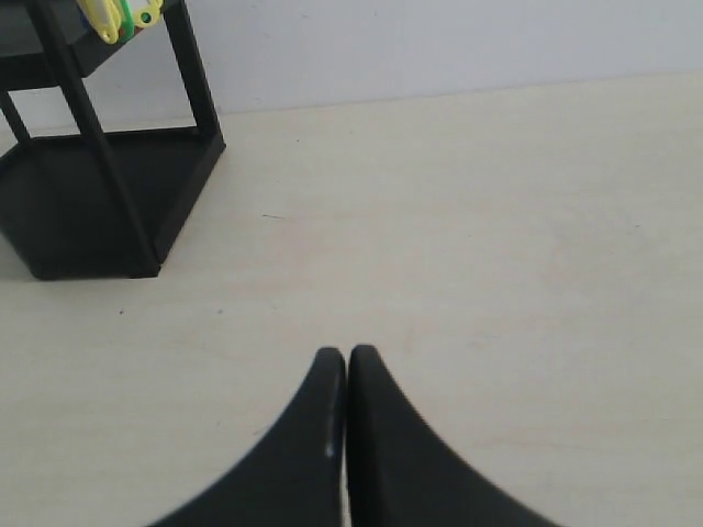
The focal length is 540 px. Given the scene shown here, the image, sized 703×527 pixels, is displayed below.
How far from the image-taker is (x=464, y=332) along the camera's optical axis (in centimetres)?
35.2

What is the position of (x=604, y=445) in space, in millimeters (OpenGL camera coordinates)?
(130, -105, -280)

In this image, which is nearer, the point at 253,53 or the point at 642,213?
the point at 642,213

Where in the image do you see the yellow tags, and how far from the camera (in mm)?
(109,17), 345 mm

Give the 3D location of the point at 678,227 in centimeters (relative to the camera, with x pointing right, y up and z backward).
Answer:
(24.7, 1.0, -41.1)

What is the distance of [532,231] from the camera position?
1.403 ft

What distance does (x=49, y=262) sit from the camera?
0.44m

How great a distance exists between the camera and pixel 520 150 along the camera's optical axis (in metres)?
0.53

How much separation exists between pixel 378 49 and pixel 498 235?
297 mm

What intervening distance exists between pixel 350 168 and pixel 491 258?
0.19m

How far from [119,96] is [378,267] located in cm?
44.9

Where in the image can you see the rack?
[98,186]

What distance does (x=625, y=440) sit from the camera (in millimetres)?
281

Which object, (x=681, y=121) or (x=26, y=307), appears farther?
(x=681, y=121)

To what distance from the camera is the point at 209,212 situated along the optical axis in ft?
1.66

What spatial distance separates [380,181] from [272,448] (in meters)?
0.45

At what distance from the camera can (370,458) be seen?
0.251 feet

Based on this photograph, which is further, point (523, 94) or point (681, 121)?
point (523, 94)

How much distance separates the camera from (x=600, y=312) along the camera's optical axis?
13.89 inches
